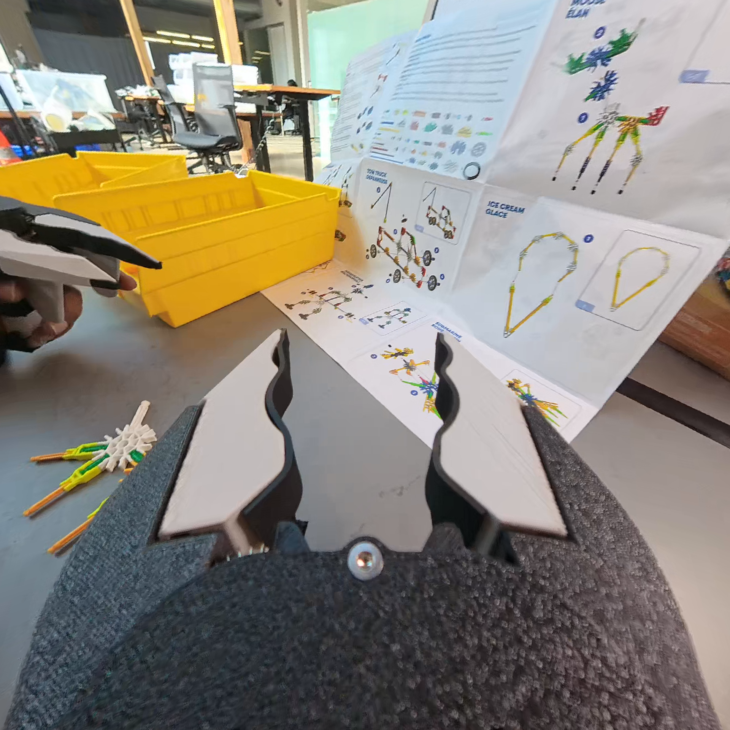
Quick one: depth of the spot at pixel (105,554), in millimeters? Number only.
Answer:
56
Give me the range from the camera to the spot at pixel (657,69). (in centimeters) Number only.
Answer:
21.2
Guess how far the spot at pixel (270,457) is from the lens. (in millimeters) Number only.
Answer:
75
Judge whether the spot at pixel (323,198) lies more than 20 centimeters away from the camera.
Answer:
yes
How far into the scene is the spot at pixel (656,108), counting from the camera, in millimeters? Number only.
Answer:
217
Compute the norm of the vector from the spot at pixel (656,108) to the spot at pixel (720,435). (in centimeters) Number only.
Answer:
25.7
